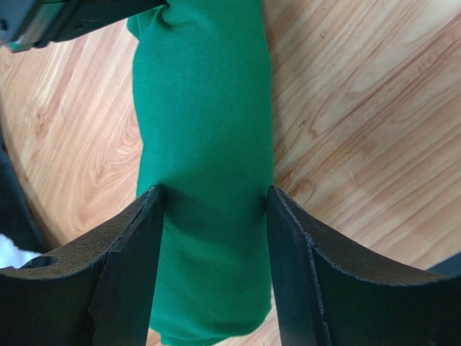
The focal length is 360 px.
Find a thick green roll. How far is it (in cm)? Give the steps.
Position in the image: (202, 65)
Edge pixels: (142, 152), (271, 145)
Size in the image = √((271 - 142)² + (152 - 145)²) = 129 px
Actual size ≈ 5.8 cm
Depth = focal length · actual size / size in the image = 360 · 5.8 / 129 = 16.2 cm
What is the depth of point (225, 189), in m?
0.150
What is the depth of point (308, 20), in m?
0.166
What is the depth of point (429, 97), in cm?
13.7
